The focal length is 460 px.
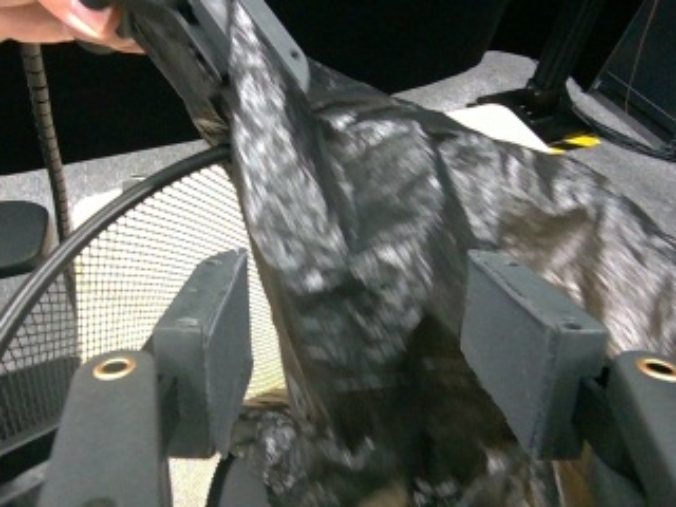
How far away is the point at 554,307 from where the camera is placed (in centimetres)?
8.2

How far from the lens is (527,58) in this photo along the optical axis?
1655mm

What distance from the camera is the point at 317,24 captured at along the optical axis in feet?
4.134

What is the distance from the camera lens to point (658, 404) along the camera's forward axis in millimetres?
63

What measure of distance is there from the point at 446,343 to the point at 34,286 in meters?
0.131

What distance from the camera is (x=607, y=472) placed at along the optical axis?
7.0 cm

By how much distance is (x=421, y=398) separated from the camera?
150 mm

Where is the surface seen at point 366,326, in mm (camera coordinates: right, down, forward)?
(9, 23, 146)

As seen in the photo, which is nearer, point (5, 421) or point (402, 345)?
point (402, 345)

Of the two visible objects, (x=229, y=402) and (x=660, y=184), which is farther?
(x=660, y=184)

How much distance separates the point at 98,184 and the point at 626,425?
1.367 meters

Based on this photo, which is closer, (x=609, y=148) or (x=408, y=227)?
(x=408, y=227)

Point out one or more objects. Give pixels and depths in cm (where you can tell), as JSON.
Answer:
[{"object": "bag", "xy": [345, 243], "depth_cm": 14.7}, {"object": "bin", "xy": [132, 265]}]

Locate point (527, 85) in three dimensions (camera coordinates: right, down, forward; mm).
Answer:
(676, -603, 1671)

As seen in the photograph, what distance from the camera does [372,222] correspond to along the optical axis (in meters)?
0.153

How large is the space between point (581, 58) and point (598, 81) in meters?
0.128

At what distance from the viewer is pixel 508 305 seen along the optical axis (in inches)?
3.49

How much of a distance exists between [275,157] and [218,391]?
82 millimetres
